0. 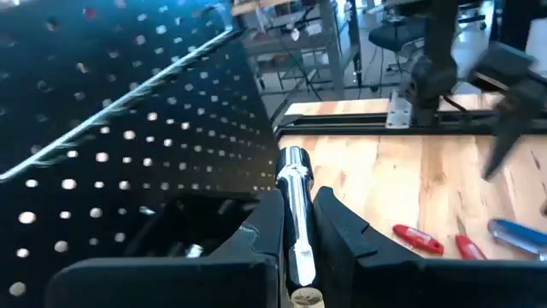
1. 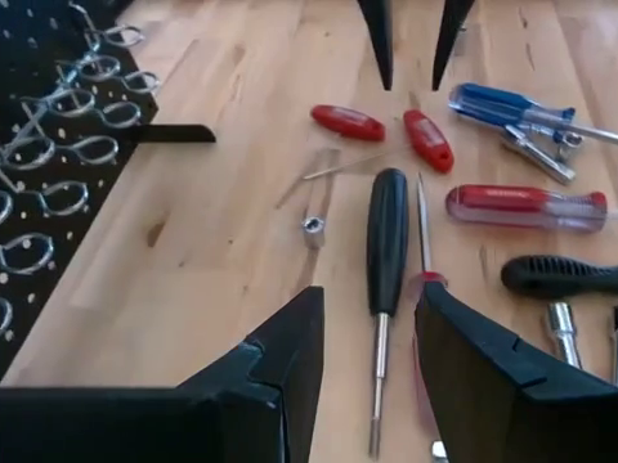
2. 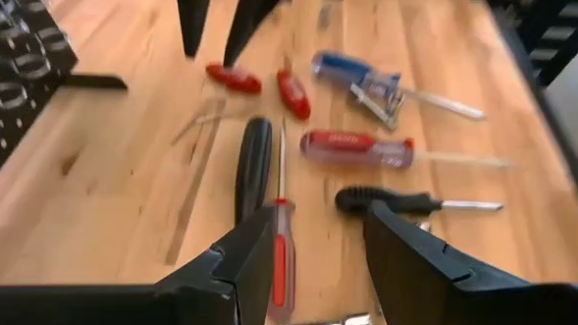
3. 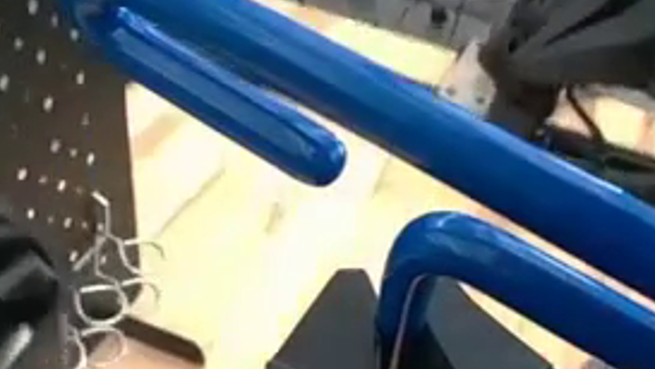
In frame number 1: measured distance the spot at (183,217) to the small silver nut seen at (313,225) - 114 millimeters
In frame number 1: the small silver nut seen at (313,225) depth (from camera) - 306 millimeters
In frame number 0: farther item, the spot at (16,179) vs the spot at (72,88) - the spot at (72,88)
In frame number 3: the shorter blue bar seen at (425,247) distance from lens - 83 millimeters
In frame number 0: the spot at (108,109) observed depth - 177 millimeters
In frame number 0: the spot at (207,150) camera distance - 275 millimeters
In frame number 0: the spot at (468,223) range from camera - 429 millimeters
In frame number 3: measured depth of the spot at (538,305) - 79 millimeters
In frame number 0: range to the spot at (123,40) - 193 millimeters
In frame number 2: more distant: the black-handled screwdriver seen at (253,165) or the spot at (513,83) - the spot at (513,83)
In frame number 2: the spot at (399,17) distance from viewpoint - 486 millimeters
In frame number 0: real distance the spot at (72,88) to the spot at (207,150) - 129 millimeters
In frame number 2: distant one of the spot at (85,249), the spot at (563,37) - the spot at (563,37)
